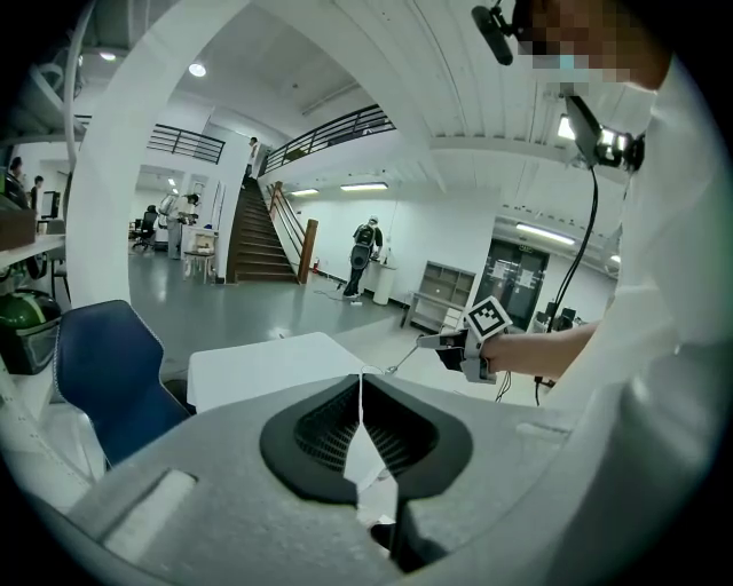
Tell me the distance from the viewpoint to the spot at pixel 388,259. Report lengths in metres. Number only. 3.66
How far off is the spot at pixel 388,259 from the spot at pixel 479,229? Report lengths in metres. Number only. 1.87
I want to know how far the spot at pixel 326,202 is from the spot at pixel 473,196. Report lengths in metres. Number only. 3.87
checking depth order, the spot at pixel 323,283 or the spot at pixel 326,202 nearer the camera? spot at pixel 323,283
What is the Euclidean distance between the spot at pixel 384,274 and the spot at pixel 323,283? Report lengths in metres. Number only. 1.49
